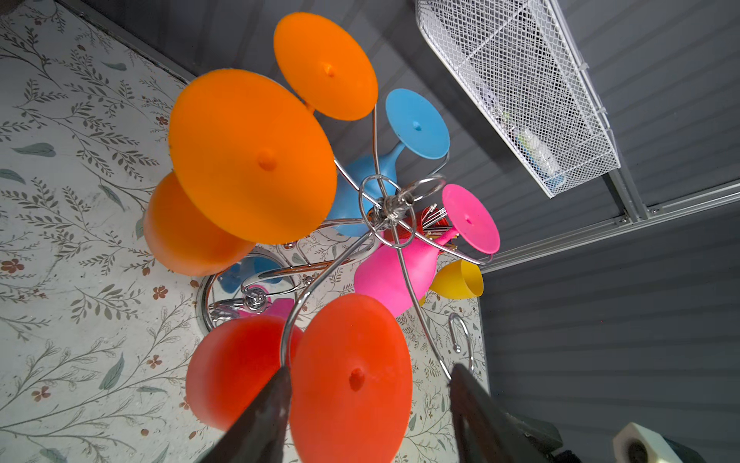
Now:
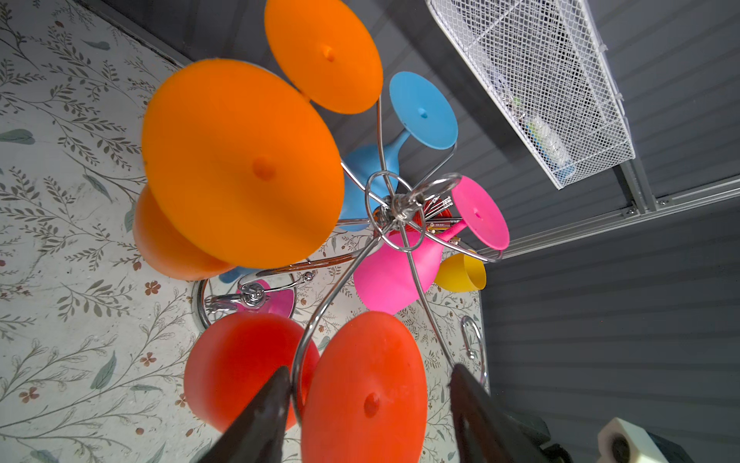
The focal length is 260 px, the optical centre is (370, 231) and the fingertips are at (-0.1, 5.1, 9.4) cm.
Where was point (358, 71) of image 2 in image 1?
[355, 85]
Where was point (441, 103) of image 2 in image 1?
[435, 117]
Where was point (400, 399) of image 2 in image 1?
[386, 379]
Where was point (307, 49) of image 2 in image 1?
[310, 66]
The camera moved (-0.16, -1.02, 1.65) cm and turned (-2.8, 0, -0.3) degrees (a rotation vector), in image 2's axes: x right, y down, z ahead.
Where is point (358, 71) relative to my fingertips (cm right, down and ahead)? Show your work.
Same point in image 1: (355, 85)
Lens distortion: small
With the camera's turn undone = (355, 85) rotated by (2.8, 0, 0.3) degrees = (355, 68)
Disparity in x = 355 - 358 = -3 px, too small to triangulate
Depth ≈ 16.4 cm
Right of the camera ≈ -0.8 cm
Down from the camera ≈ -9.5 cm
Offset = (right, down, depth) - fingertips = (-0.8, -9.5, 16.4) - (-0.1, 5.1, 9.4) = (-0.7, -14.6, 7.0) cm
Would closing now pinch that exact spot? no
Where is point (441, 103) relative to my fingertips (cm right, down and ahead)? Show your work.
Same point in image 1: (435, 117)
Lens distortion: small
With the camera's turn undone = (435, 117) rotated by (2.8, 0, 0.3) degrees = (437, 102)
Disparity in x = 437 - 441 = -4 px, too small to triangulate
Depth ≈ 25.0 cm
Right of the camera ≈ 6.9 cm
Down from the camera ≈ -11.5 cm
Offset = (right, down, depth) - fingertips = (6.9, -11.5, 25.0) - (-0.1, 5.1, 9.4) = (7.0, -16.6, 15.6) cm
Would closing now pinch that exact spot? no
